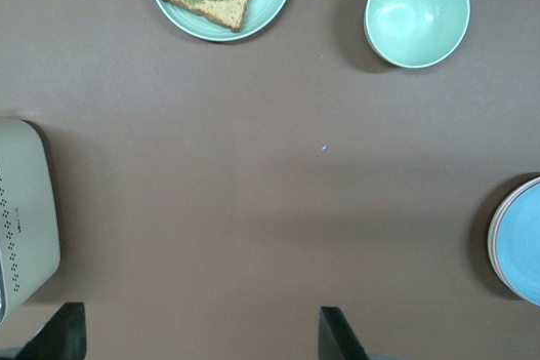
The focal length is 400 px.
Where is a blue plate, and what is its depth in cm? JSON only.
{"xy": [528, 239], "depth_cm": 58.7}
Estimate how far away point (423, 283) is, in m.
0.62
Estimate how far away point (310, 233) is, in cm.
61.0
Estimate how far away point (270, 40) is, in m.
0.56
